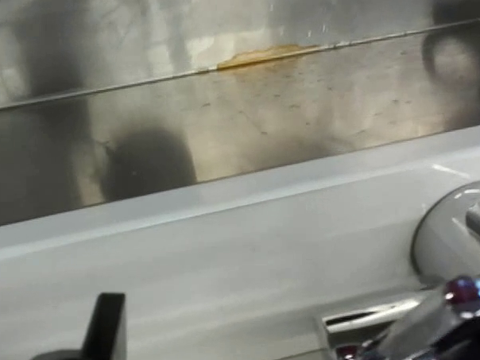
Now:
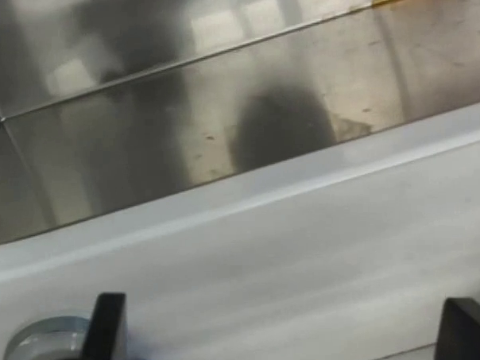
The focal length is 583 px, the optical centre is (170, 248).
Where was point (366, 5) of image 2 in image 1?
[212, 68]
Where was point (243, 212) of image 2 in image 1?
[60, 247]
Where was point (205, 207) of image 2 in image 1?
[26, 240]
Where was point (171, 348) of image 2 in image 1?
out of view
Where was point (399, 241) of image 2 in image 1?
[198, 281]
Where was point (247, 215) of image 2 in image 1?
[63, 250]
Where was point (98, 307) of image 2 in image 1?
on the gripper
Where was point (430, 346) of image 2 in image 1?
out of view
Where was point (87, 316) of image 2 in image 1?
out of view
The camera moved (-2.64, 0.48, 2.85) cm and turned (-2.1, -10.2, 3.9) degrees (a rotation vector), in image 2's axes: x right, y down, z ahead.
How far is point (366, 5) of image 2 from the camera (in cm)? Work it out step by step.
Same point in image 1: (212, 68)
Lens distortion: small
Corrected for the turn = (212, 68) rotated by (2.1, 10.2, -3.9) degrees = (306, 33)
Shift in x = 306 - 366 = -60 px
Pixels from centre = 306 - 170 = 136 px
Depth = (focal length · move right - pixels from centre · move ahead) / shift = (583 · (-2.64) - 136 · 2.85) / (-60) = (-1539.12 - 387.6) / (-60) = -1926.72 / (-60) = 32.1 cm
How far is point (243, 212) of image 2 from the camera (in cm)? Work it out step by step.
Same point in image 1: (60, 247)
Lens distortion: small
Corrected for the turn = (60, 247) rotated by (2.1, 10.2, -3.9) degrees = (164, 230)
Shift in x = 164 - 243 = -79 px
Pixels from centre = 164 - 170 = -6 px
Depth = (focal length · move right - pixels from centre · move ahead) / shift = (583 · (-2.64) - (-6) · 2.85) / (-79) = (-1539.12 - (-17.1)) / (-79) = -1522.02 / (-79) = 19.3 cm
